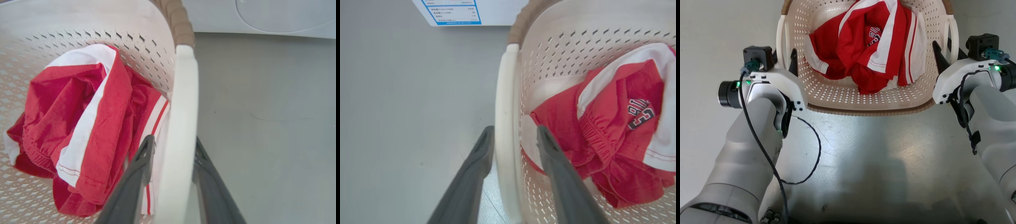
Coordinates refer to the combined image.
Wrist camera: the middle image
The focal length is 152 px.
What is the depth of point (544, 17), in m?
0.13
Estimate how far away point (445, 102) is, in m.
0.23
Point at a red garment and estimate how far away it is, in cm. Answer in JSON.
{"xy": [609, 130], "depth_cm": 15.6}
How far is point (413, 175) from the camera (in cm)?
21.9
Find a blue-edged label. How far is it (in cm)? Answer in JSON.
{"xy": [454, 12], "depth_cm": 20.7}
